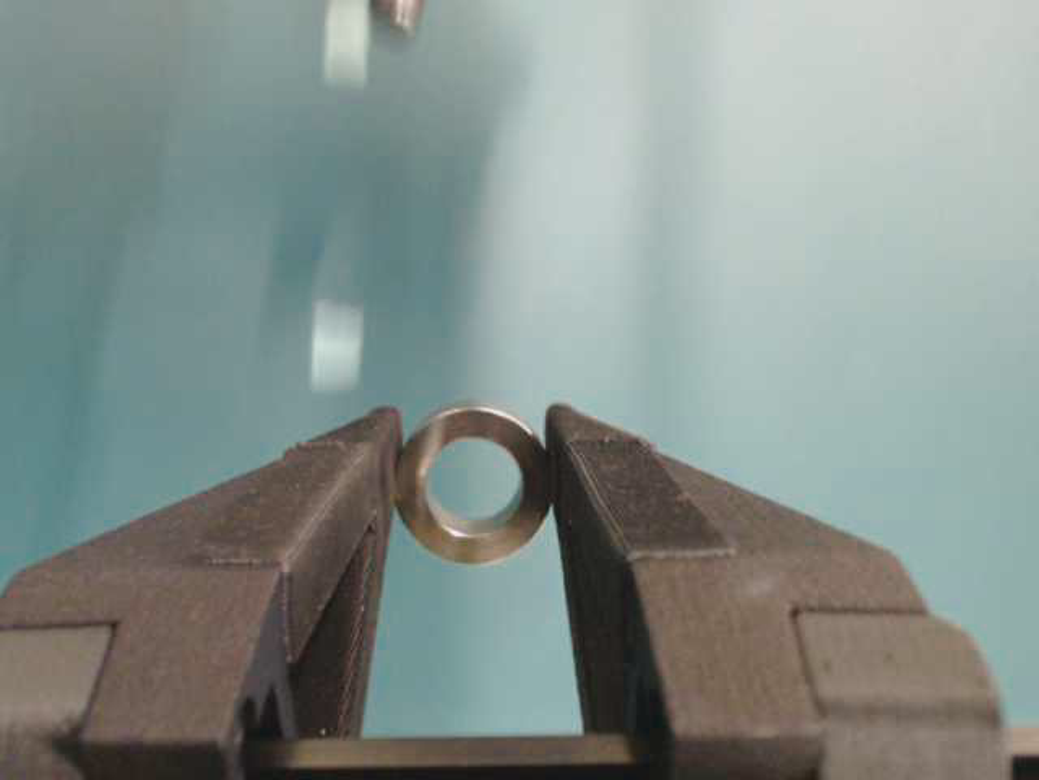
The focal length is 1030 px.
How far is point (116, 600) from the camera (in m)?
0.079
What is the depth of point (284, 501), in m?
0.102
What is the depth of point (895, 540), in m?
0.264
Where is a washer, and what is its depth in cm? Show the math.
Pixel: (473, 545)
Opposite edges: (472, 407), (472, 563)
Span in the image = 563 - 407 = 156 px
Physical span ≈ 2.4 cm
Distance = focal length * physical span / span in the image = 1030 * 2.4 / 156 = 15.8 cm
